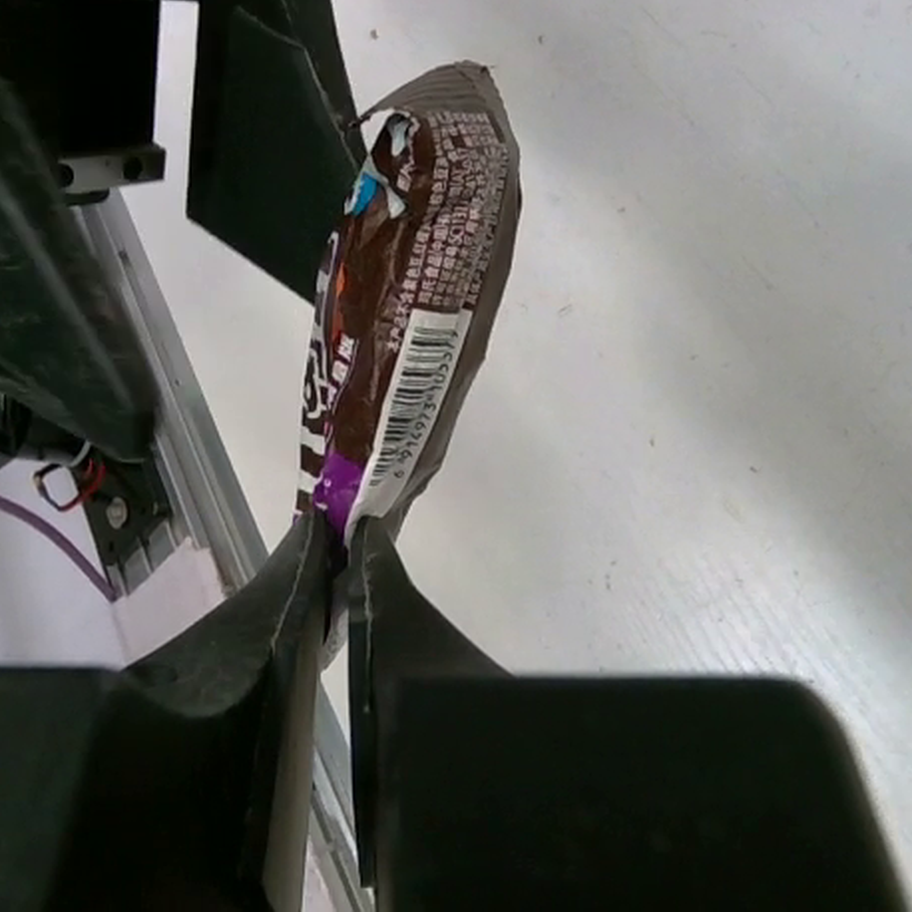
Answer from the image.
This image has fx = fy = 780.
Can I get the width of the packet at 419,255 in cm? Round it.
3 cm

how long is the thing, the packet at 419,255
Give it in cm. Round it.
8 cm

